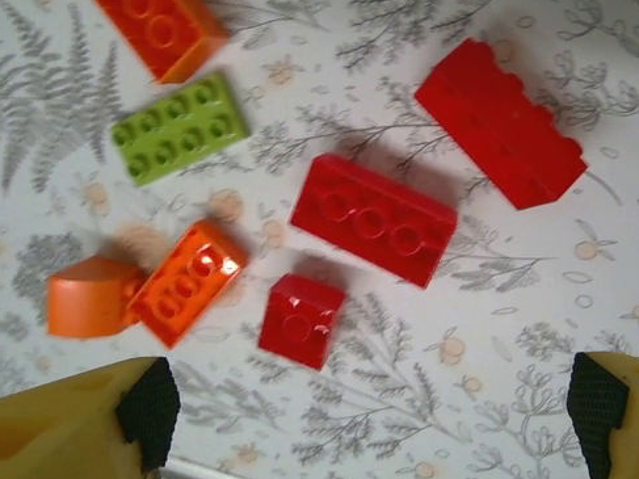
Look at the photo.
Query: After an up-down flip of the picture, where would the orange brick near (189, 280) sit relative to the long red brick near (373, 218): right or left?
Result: left
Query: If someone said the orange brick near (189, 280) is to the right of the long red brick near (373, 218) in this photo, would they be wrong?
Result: yes
